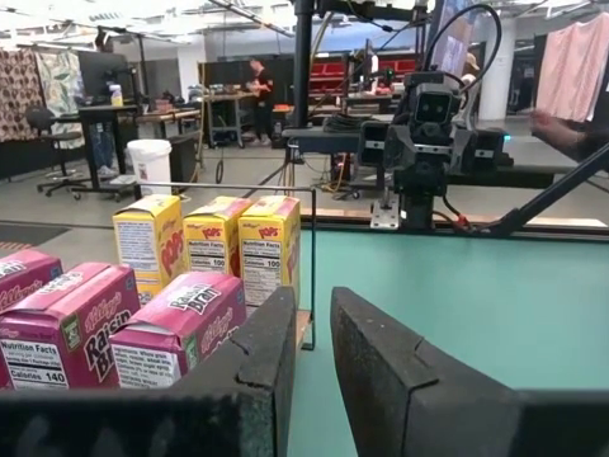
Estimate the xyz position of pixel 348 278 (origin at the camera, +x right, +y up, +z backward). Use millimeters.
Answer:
(63, -74, -611)

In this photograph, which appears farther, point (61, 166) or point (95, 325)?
point (61, 166)

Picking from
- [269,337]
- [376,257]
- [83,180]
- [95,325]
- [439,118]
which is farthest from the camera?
[83,180]

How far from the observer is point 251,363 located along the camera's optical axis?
0.211 ft

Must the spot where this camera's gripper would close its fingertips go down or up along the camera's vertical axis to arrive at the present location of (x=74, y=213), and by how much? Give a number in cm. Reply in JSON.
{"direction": "up", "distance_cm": 16.2}

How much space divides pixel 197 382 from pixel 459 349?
0.446 meters

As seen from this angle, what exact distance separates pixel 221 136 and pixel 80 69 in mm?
2191

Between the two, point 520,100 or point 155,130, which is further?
point 520,100

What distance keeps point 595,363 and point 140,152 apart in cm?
434.5

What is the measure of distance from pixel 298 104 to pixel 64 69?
212.29 inches

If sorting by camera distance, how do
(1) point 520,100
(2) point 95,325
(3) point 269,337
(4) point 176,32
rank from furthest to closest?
1. (1) point 520,100
2. (4) point 176,32
3. (2) point 95,325
4. (3) point 269,337

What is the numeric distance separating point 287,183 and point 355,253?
76.3 centimetres

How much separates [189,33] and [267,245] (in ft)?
18.819

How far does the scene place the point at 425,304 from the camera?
54.2cm

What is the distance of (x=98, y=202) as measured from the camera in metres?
4.219

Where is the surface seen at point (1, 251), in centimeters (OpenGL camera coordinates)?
(-231.7, -17.9, -296.8)

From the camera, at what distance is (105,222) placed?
3593 mm

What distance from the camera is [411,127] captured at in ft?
1.966

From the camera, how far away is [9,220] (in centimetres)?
368.2

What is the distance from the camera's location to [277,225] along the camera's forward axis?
35.5 cm

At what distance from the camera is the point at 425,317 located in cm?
50.9

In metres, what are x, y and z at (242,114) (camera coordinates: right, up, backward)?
(-0.880, 1.613, -5.808)

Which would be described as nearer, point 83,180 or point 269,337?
point 269,337

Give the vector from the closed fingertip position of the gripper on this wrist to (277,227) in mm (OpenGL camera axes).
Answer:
(-27, 21, -245)

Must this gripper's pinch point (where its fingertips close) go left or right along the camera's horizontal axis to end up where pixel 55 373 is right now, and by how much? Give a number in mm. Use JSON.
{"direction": "left", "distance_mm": 132}

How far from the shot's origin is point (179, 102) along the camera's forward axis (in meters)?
5.392

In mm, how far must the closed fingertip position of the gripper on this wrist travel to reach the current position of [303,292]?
468
